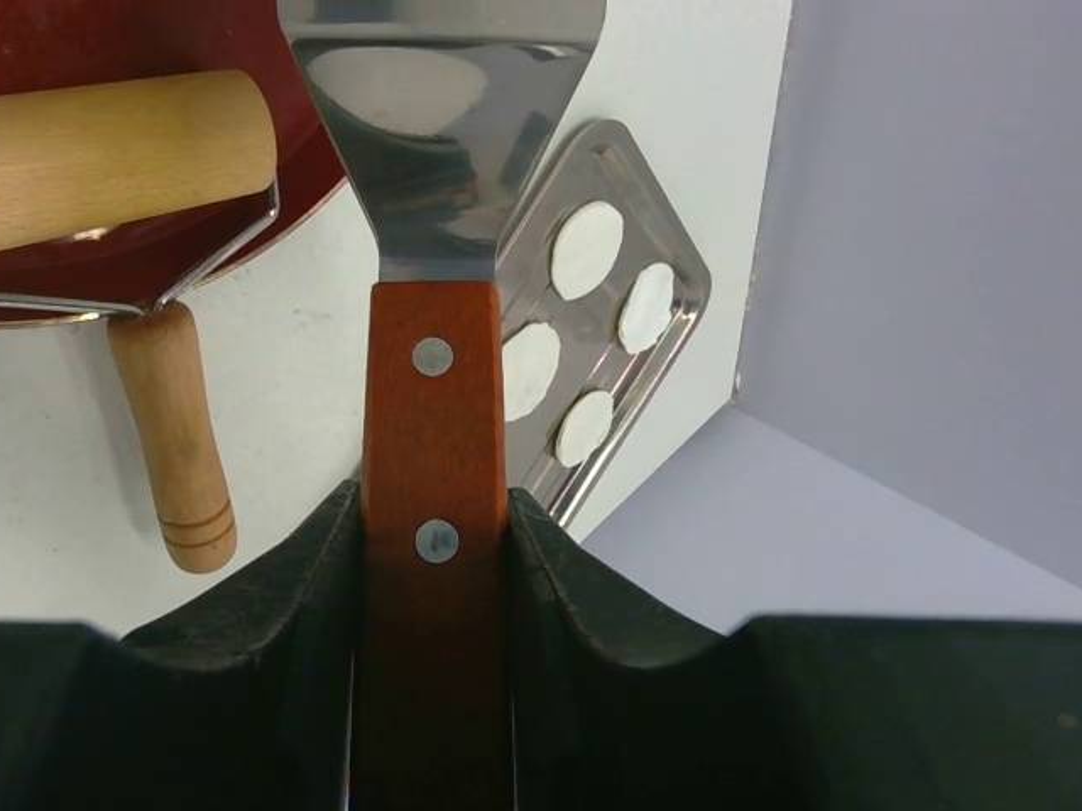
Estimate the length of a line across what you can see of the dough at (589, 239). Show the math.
Real span ≈ 6.3 cm
Endpoints: (561, 297), (608, 203)
Span in the image = √((608 − 561)² + (297 − 203)²) = 105 px
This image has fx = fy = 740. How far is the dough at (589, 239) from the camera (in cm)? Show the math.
Distance = focal length × real span / span in the image = 740 × 6.3 / 105 = 44.4 cm
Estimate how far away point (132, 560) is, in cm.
33.5
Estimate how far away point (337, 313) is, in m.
0.349
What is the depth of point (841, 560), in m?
0.661
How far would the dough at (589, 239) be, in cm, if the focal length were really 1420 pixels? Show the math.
Distance = focal length × real span / span in the image = 1420 × 6.3 / 105 = 85.2 cm
